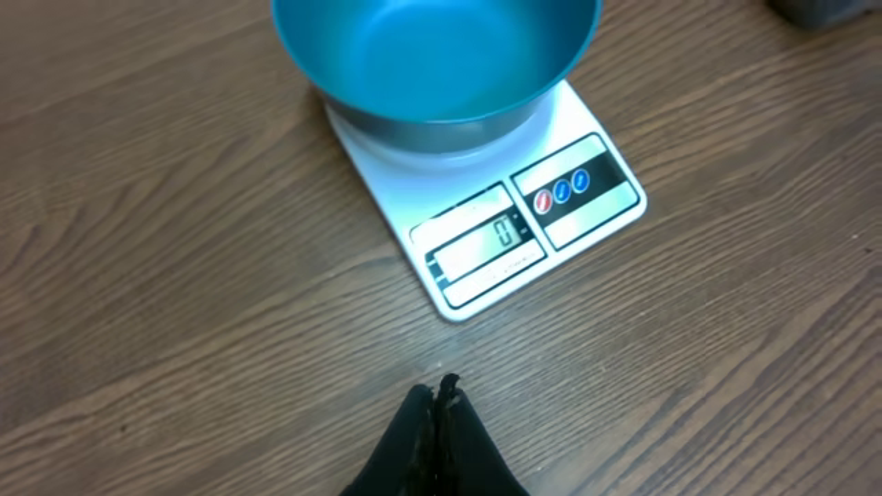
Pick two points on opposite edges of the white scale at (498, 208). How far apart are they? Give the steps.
Physical size ~ 15.1 cm
Edge pixels: (387, 220), (586, 106)
Size in pixels = sqrt((586 - 387)**2 + (220 - 106)**2) = 229 px
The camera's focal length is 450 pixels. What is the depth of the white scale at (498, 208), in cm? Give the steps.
Depth = focal length * physical size / size in pixels = 450 * 15.1 / 229 = 29.7 cm
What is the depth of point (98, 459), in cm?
25.0
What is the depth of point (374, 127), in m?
0.22
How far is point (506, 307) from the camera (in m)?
0.28
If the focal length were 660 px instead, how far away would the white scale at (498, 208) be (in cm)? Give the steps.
Depth = focal length * physical size / size in pixels = 660 * 15.1 / 229 = 43.5 cm
